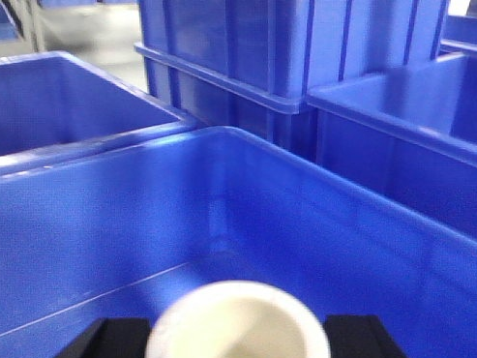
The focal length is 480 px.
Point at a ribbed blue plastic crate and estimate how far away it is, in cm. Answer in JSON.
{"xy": [283, 47], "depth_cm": 61.1}
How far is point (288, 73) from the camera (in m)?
0.617
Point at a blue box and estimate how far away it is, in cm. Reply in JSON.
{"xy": [221, 101], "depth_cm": 74.9}
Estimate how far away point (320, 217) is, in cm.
43.6
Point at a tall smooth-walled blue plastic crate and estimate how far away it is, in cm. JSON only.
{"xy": [42, 252], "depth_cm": 45.6}
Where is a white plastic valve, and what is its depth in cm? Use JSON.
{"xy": [237, 341], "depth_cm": 10.9}
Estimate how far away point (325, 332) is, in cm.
10.0
